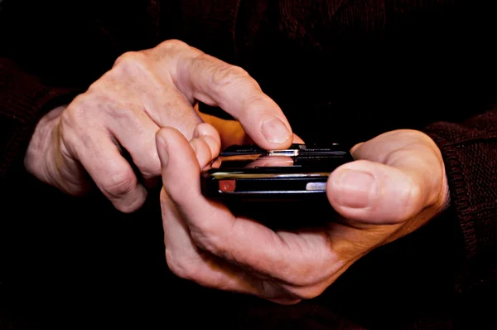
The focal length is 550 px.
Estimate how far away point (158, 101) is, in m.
0.305
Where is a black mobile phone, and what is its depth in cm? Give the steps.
Location: (272, 172)
Edges: (201, 180), (352, 160)
Size in the image = sqrt((352 - 201)^2 + (180 - 160)^2) = 152 px
True size ≈ 6.0 cm
Depth = focal length * true size / size in the image = 550 * 6.0 / 152 = 21.7 cm
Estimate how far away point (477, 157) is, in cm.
26.2
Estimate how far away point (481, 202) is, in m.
0.258
